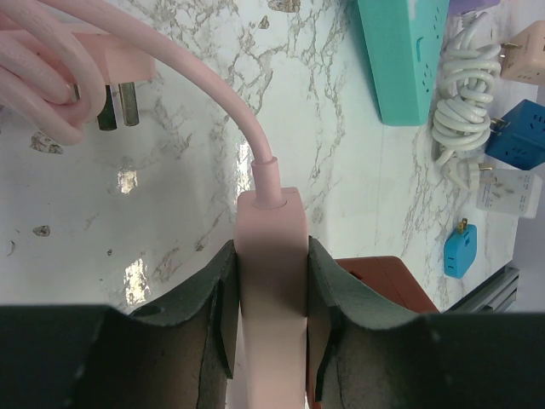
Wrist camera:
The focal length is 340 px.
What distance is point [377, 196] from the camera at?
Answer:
29 cm.
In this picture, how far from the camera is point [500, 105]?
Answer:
47 cm.
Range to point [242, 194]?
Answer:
14 cm.
